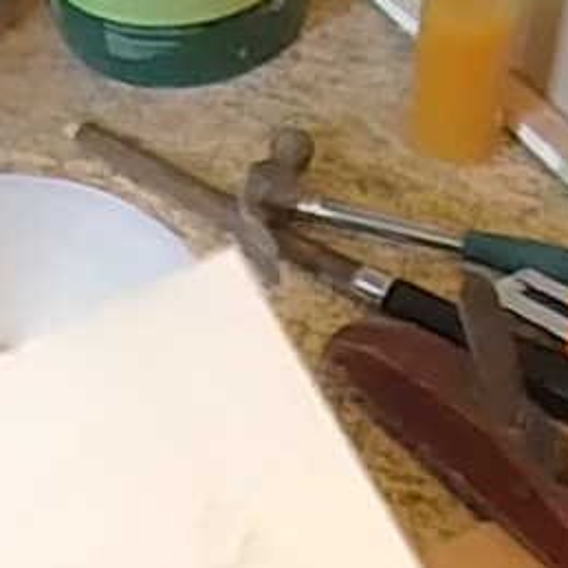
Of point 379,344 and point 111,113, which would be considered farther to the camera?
point 111,113

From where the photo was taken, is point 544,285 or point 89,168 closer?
point 544,285

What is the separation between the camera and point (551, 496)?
53.5 cm

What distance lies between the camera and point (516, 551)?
54.2cm

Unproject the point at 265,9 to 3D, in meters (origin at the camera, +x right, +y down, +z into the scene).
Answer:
(-0.010, -0.158, 0.714)

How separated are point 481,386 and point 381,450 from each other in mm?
66

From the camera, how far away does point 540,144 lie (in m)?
0.695

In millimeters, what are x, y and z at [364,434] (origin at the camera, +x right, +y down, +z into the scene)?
(37, 70, 601)

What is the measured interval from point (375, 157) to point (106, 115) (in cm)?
16.0

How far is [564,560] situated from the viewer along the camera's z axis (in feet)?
1.731

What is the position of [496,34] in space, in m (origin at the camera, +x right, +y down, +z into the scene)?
(0.109, -0.128, 0.643)

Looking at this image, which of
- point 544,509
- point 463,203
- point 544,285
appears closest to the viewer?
point 544,509

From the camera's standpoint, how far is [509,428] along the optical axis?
548mm

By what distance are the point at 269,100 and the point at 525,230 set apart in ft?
0.552

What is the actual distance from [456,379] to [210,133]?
235 mm

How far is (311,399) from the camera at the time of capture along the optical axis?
0.491m

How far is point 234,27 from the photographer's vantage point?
2.349ft

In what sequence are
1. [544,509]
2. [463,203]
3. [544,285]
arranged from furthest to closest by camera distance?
[463,203]
[544,285]
[544,509]

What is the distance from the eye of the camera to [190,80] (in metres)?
0.733

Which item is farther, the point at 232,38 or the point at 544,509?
the point at 232,38

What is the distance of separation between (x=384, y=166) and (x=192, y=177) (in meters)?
0.107

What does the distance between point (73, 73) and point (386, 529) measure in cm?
39.3

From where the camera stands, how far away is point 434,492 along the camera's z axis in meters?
0.587
